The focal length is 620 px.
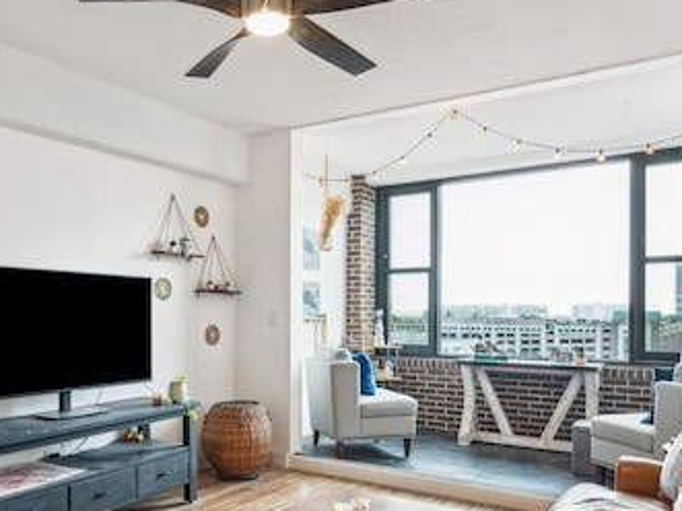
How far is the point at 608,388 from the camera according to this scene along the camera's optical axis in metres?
5.55

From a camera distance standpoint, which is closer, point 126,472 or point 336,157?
point 126,472

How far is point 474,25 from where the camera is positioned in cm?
327

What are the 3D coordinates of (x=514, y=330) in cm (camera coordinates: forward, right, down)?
(613, 165, 74)

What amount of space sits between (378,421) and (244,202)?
2.12m

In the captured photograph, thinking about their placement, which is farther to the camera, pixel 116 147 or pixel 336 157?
pixel 336 157

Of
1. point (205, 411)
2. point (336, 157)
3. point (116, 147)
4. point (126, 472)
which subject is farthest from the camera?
point (336, 157)

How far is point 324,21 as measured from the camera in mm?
3154

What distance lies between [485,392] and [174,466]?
3.11 metres

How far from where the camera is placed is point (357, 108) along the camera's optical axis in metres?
4.53

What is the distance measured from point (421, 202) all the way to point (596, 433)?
312 centimetres

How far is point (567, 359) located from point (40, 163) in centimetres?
459

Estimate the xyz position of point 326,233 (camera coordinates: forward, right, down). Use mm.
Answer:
(5951, -155, -193)

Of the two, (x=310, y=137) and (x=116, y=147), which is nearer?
(x=116, y=147)

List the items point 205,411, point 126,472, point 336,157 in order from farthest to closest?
point 336,157 > point 205,411 > point 126,472

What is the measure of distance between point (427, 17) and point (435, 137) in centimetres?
232

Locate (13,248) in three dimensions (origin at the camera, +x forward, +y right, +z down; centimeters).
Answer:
(350, -193, -4)

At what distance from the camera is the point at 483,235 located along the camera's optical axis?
6369 mm

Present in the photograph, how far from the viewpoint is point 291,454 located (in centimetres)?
481

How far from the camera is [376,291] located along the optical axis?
688 centimetres

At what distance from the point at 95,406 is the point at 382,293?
376 cm

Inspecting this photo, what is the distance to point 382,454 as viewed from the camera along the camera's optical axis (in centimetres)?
520

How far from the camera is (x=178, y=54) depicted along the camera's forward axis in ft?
11.6
